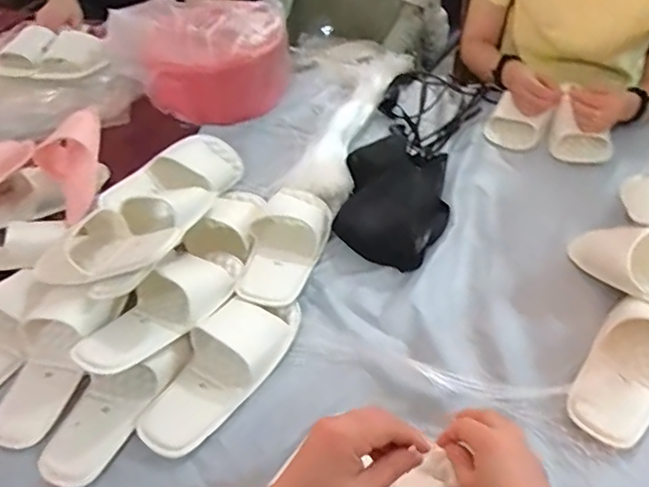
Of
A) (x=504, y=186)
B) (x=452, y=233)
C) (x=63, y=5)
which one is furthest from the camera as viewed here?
(x=63, y=5)

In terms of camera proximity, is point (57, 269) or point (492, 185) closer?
point (57, 269)

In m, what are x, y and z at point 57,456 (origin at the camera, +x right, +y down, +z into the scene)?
(-0.276, 0.221, 0.578)

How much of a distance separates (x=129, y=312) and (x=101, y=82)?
0.667m

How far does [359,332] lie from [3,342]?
0.433 m

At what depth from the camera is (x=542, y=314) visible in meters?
0.669

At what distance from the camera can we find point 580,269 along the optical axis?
710 mm

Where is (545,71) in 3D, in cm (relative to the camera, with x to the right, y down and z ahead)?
(43.7, -34.0, 105.4)

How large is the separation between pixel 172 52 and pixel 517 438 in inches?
37.47

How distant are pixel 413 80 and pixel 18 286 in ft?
2.486

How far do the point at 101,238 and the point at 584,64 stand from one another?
0.919 m

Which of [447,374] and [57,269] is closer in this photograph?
[447,374]

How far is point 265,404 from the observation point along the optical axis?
60.8 cm

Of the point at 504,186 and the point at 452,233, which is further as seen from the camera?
the point at 504,186

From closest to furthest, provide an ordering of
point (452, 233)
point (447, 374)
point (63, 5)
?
point (447, 374), point (452, 233), point (63, 5)

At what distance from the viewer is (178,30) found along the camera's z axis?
106.4 cm

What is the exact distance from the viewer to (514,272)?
71.8 cm

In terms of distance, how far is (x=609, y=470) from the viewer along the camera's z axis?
0.518m

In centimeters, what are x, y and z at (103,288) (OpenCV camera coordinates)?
(-24.9, 5.1, 63.0)

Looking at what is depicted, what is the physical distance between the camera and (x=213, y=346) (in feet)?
2.090

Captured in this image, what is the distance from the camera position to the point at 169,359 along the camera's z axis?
2.062ft

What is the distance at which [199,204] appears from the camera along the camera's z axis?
2.381ft

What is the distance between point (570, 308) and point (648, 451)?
0.630 feet
